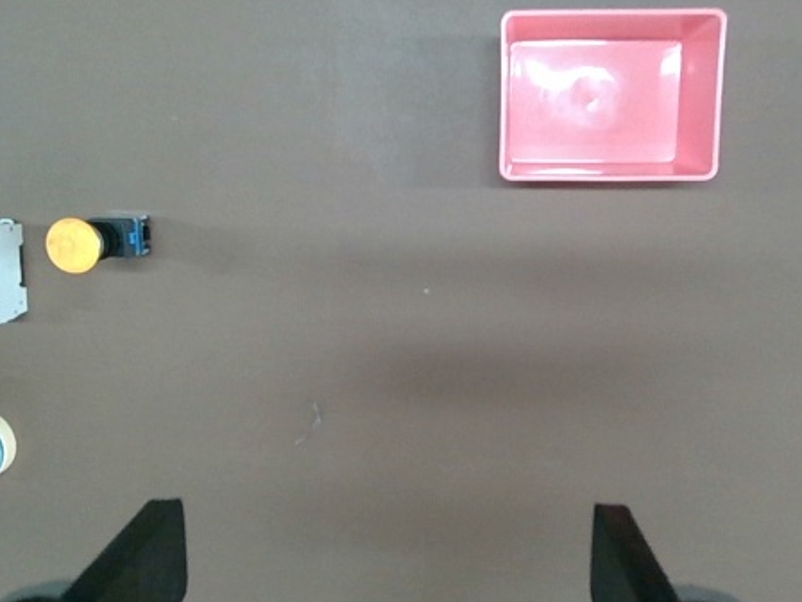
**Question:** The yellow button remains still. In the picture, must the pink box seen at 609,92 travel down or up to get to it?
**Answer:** down

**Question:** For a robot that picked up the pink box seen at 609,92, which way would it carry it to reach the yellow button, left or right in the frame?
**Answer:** left

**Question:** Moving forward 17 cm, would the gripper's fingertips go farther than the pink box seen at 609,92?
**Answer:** no

